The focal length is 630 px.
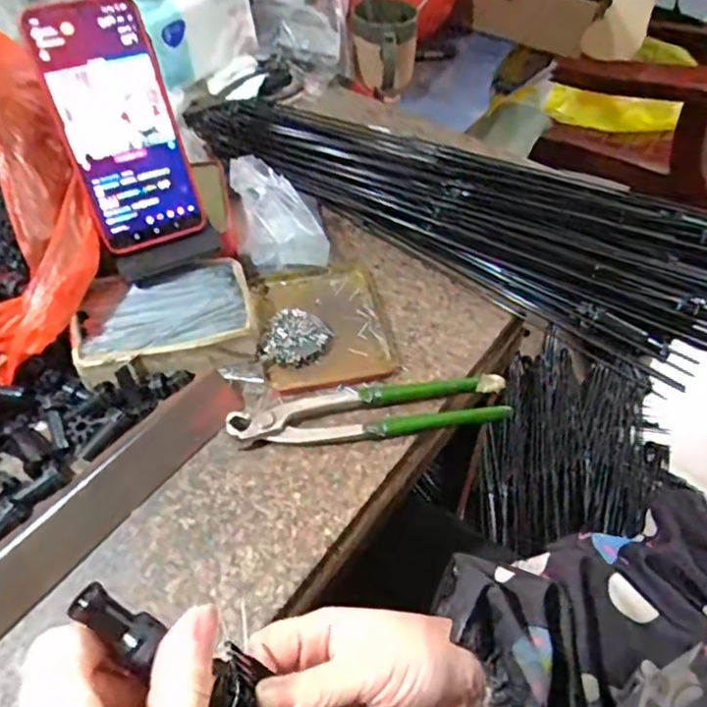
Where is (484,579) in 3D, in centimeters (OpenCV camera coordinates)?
(6.0, 10.3, 28.6)

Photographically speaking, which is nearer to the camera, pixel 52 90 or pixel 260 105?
pixel 52 90

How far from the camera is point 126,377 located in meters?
0.45

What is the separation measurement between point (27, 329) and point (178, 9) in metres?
0.39

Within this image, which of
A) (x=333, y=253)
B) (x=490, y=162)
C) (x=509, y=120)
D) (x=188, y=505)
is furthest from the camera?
(x=509, y=120)

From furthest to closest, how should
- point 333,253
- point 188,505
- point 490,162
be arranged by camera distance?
point 490,162 → point 333,253 → point 188,505

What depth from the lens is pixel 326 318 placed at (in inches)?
20.58

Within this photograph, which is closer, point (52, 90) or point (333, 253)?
point (52, 90)

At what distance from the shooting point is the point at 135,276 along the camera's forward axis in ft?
1.59

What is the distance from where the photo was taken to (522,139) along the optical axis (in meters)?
1.10

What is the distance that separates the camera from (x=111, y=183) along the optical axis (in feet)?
1.52

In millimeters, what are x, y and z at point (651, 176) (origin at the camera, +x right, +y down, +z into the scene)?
(659, -391, 1388)

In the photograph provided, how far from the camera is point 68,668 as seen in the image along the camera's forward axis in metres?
0.20

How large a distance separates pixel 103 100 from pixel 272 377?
0.740 feet

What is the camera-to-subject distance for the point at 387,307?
0.53 m

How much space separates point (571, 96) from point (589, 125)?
6.38 inches

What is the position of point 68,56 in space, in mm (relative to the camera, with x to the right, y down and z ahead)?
(-191, -199, 432)

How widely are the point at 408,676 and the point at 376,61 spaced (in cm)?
73.9

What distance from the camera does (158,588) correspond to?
14.94 inches

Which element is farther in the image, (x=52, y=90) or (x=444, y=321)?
(x=444, y=321)

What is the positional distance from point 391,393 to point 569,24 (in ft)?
2.62

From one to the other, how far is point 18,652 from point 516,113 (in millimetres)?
1000

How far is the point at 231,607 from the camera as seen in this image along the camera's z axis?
37.1 centimetres
